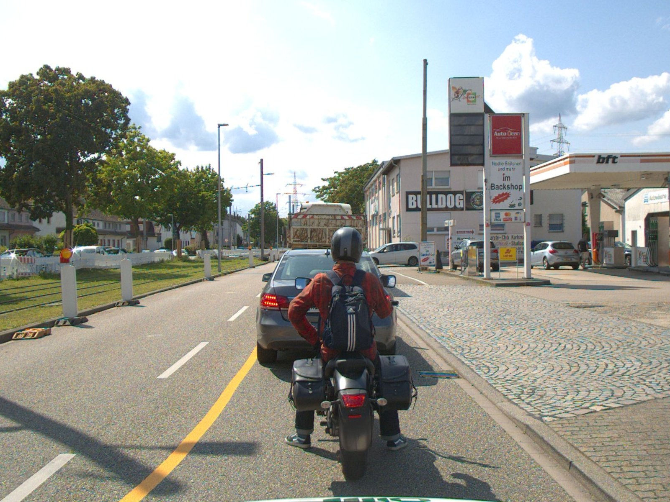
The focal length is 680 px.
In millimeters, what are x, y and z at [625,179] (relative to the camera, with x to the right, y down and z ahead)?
(14353, -3375, 33272)

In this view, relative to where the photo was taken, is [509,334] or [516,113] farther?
[516,113]

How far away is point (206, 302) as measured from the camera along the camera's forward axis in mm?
18540

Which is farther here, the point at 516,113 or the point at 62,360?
the point at 516,113

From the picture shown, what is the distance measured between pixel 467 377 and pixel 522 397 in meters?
1.49

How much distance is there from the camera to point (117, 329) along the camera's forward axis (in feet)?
43.5

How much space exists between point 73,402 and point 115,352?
3526mm

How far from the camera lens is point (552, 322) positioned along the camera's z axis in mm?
12372

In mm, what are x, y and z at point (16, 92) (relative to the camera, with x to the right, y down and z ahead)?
(-18390, -8701, 39104)

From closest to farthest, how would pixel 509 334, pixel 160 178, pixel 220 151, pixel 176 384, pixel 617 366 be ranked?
1. pixel 176 384
2. pixel 617 366
3. pixel 509 334
4. pixel 220 151
5. pixel 160 178

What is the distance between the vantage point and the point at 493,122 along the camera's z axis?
25.6m

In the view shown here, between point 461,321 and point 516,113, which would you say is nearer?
point 461,321

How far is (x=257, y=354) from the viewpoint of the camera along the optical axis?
959 centimetres

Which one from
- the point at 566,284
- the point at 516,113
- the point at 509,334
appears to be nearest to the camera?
the point at 509,334

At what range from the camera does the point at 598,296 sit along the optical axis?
723 inches

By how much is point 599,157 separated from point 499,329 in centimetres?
1915

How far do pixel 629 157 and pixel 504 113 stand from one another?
6.81 meters

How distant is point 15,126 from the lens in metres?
38.6

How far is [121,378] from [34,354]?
3.12m

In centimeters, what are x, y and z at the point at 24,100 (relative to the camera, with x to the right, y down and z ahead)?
(-1773, -823, 3876)

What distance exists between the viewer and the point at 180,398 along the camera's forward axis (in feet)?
22.3

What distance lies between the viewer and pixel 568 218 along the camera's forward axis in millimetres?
59928

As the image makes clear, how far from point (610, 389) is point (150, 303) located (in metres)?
14.4
